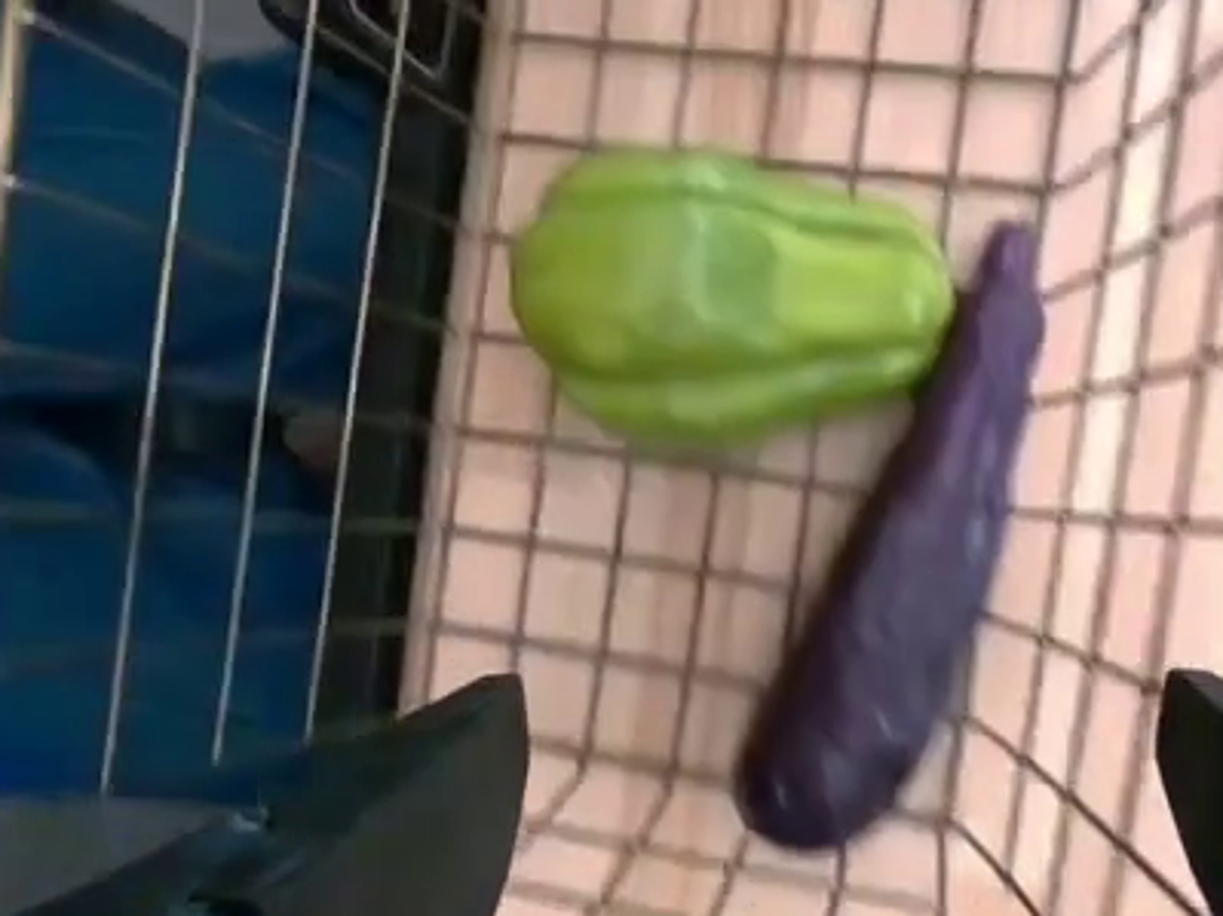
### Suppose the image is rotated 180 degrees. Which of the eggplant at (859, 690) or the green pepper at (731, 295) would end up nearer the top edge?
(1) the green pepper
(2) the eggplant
2

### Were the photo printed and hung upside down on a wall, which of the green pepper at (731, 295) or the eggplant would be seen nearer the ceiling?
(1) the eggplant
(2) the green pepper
1

